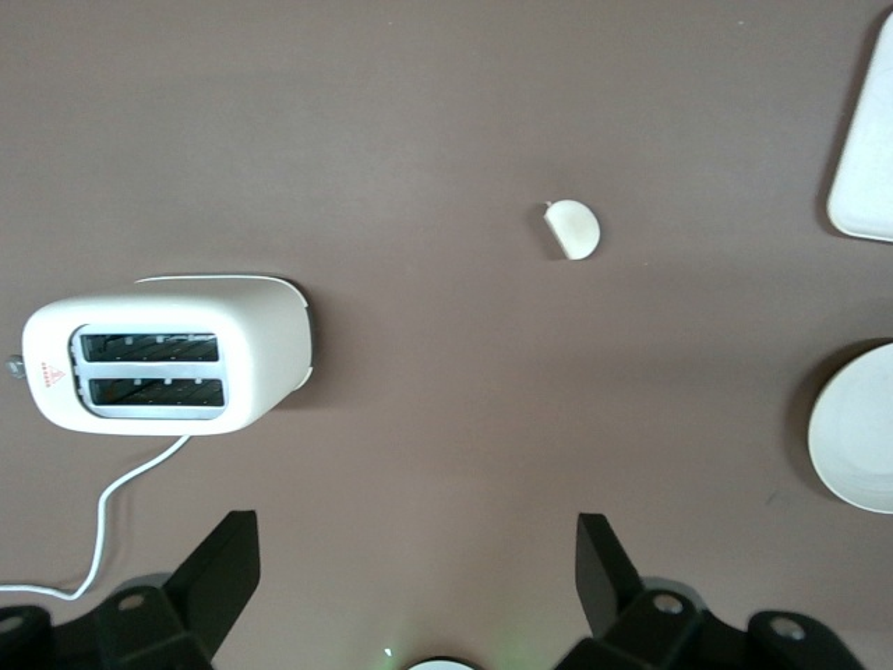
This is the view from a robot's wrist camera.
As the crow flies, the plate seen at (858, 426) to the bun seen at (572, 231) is 39.5 centimetres.
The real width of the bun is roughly 4.7 centimetres.
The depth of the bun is 54.5 centimetres.
